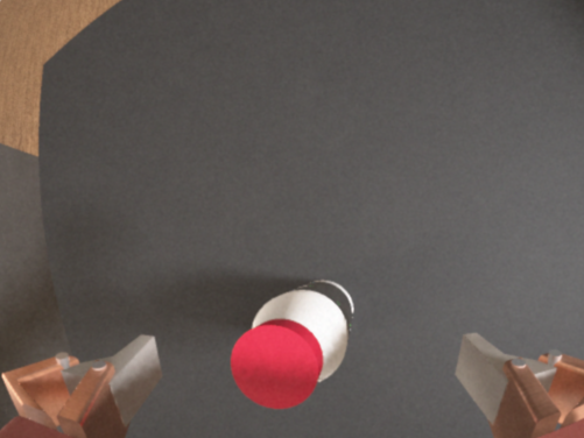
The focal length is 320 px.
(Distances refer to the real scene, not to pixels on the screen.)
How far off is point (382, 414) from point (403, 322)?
0.245 ft

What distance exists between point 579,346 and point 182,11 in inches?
20.08

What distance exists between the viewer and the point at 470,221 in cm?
20.8

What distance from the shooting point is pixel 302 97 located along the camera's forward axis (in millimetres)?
248

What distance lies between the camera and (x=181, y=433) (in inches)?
9.23

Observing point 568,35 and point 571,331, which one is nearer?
point 571,331

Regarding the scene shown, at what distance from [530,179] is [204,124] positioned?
0.275 m

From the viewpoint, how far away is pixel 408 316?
209 mm

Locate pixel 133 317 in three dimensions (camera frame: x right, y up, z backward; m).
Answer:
(-0.145, -0.088, -0.258)

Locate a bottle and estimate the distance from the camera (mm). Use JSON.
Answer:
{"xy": [289, 347], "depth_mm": 97}

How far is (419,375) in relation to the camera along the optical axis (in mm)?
201

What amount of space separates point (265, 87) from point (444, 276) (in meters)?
0.207

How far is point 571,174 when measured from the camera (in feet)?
0.625

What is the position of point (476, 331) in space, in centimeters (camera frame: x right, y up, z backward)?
(13.3, -8.2, -19.6)

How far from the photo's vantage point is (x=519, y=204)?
200 mm

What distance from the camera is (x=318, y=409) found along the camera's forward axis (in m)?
0.214
